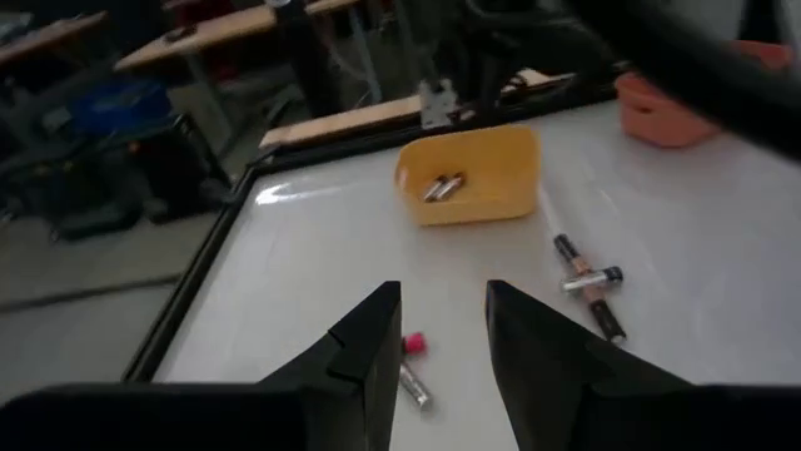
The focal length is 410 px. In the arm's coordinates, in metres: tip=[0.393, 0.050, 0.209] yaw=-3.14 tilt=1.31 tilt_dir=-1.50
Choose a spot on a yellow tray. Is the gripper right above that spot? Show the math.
Yellow tray: at (493, 154)
Going straight down, the gripper lands: below the image
Error right in the image ≈ 0.063 m
Error up in the image ≈ 0.358 m
Image right, in the arm's axes = (cos(yaw), sin(yaw)) = (cos(-3.14), sin(-3.14)) = (-1.000, -0.002)
Image up, in the arm's axes = (-sin(yaw), cos(yaw)) = (0.002, -1.000)
Move = error right × image right + error up × image up = 0.063 × (-1.000, -0.002) + 0.358 × (0.002, -1.000) = (-0.062, -0.358) m
Goal = tip + move = (0.393, 0.050) + (-0.062, -0.358) = (0.331, -0.308) m
Length of the move = √((-0.062)² + (-0.358)²) = 0.363 m
Lined up (within 0.02 m)? 0.363 ≥ 0.02, so no
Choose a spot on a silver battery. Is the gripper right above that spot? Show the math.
Silver battery: at (413, 386)
Going straight down, the gripper lands: below the image
Error right in the image ≈ -0.049 m
Error up in the image ≈ 0.100 m
Image right, in the arm's axes = (cos(yaw), sin(yaw)) = (cos(-3.14), sin(-3.14)) = (-1.000, -0.002)
Image up, in the arm's axes = (-sin(yaw), cos(yaw)) = (0.002, -1.000)
Move = error right × image right + error up × image up = -0.049 × (-1.000, -0.002) + 0.100 × (0.002, -1.000) = (0.049, -0.100) m
Goal = tip + move = (0.393, 0.050) + (0.049, -0.100) = (0.442, -0.050) m
Length of the move = √(0.049² + (-0.100)²) = 0.111 m
Lined up (within 0.02 m)? 0.111 ≥ 0.02, so no
